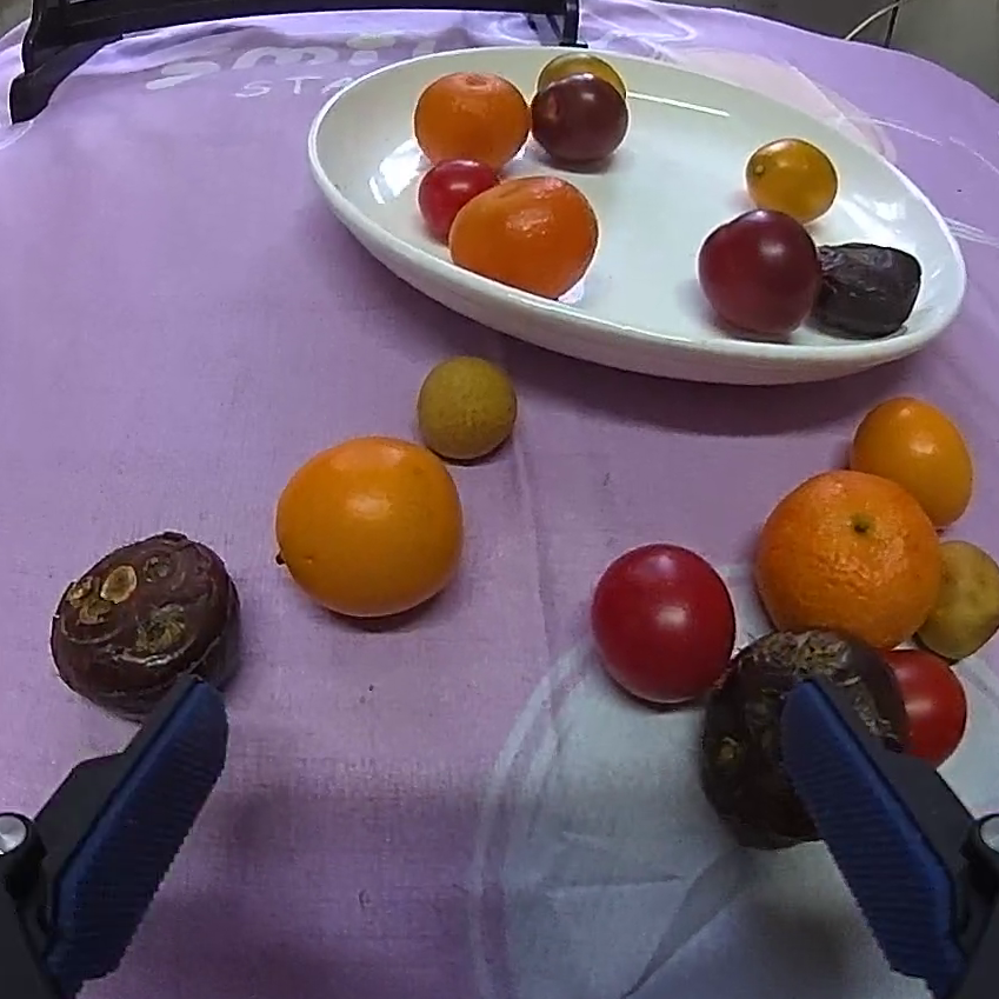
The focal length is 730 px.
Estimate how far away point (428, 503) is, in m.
0.144
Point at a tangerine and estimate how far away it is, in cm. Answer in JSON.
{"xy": [850, 550], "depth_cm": 14.1}
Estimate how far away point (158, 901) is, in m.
0.111
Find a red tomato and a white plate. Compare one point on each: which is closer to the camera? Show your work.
Red tomato: at (660, 604), depth ~ 13.7 cm
White plate: at (666, 188), depth ~ 28.4 cm
Compare the depths: 13.7 < 28.4
Closer: red tomato
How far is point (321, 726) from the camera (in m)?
0.140
